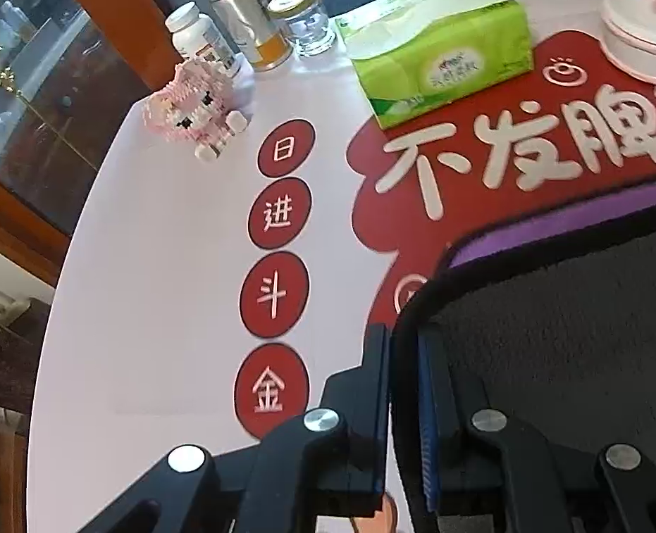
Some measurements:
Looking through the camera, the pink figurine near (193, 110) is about 36.2 centimeters away.
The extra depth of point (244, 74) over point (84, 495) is 16.5 centimeters.
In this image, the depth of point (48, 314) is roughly 125.2 centimeters.
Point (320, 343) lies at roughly 26.5 centimeters from the camera.
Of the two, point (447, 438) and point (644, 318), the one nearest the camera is point (447, 438).
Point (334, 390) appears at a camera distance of 9.2 centimeters.
